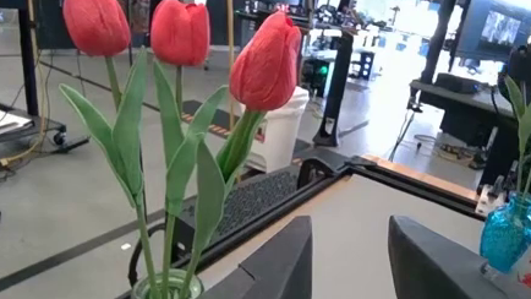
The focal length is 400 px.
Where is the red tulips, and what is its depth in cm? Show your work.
Location: (178, 33)
Opposite edges: (180, 1), (180, 65)
Size in pixels = 65 - 1 = 64 px
Physical size ≈ 4.2 cm
Depth = focal length · physical size / size in pixels = 400 · 4.2 / 64 = 26.2 cm
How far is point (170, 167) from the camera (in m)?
0.286
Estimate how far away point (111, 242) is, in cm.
186.9
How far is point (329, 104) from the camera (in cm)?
355.1
